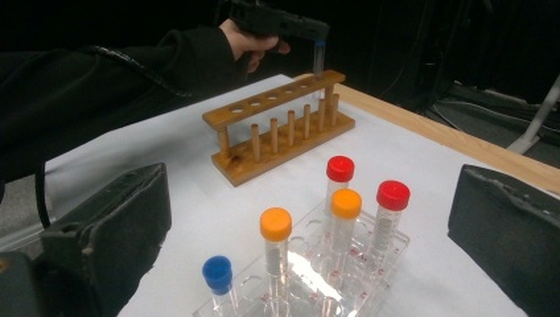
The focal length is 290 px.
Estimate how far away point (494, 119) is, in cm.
170.8
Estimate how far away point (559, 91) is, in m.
1.30
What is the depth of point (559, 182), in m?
0.40
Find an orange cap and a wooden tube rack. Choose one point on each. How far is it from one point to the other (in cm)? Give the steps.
Orange cap: pixel (275, 217), depth ≈ 18.8 cm
Wooden tube rack: pixel (243, 160), depth ≈ 41.1 cm
Offset across the image ≈ 6.0 cm
Depth offset = 41.1 - 18.8 = 22.3 cm
Straight-line distance = √(offset across the image² + depth offset²) = √(6.0² + 22.3²) = 23.1 cm
